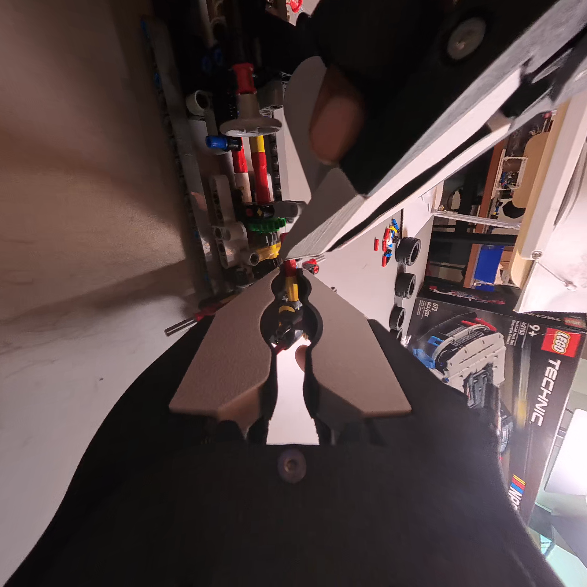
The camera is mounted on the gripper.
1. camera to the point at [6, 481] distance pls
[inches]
3.9 inches
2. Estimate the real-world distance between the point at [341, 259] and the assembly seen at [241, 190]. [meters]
0.152 meters
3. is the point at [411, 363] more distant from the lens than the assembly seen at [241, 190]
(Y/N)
N
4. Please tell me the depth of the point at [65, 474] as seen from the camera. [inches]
4.5 inches
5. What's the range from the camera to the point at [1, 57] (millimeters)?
77 millimeters
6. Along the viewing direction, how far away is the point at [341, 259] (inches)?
10.4 inches
